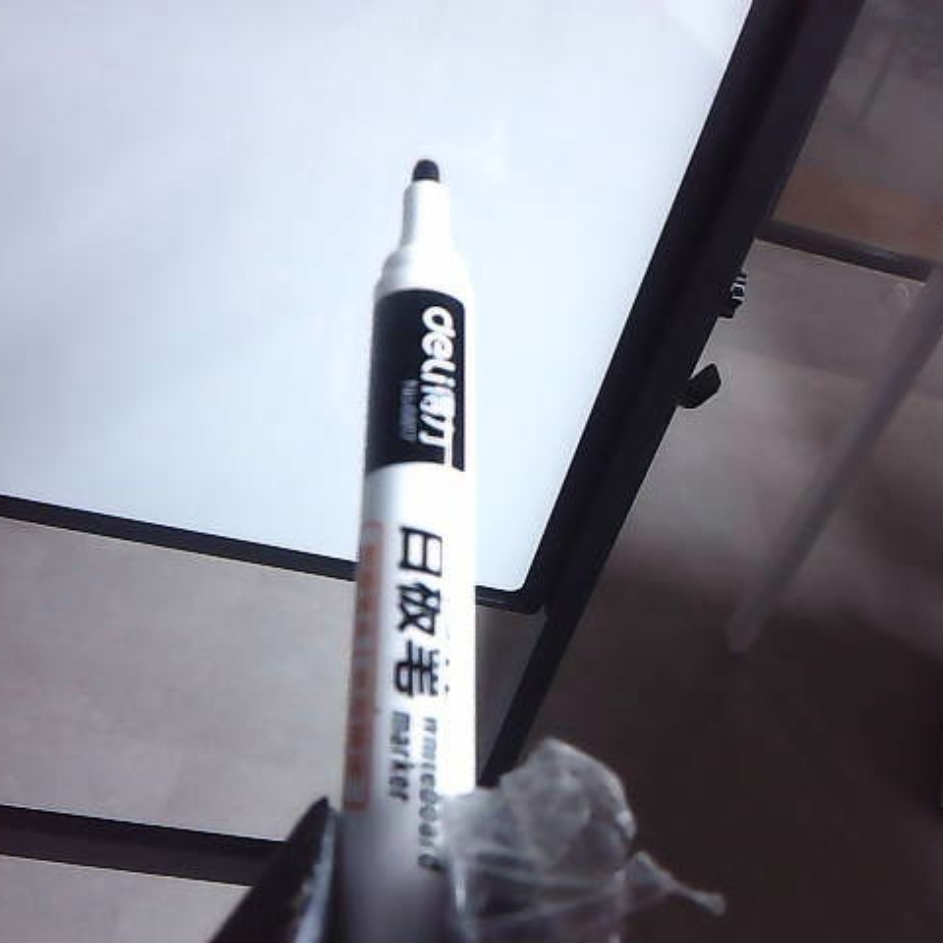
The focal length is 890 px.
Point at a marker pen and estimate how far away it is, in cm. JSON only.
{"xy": [413, 659], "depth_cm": 10.0}
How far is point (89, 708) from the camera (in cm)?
121.6
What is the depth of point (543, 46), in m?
0.368
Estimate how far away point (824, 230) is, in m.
3.182
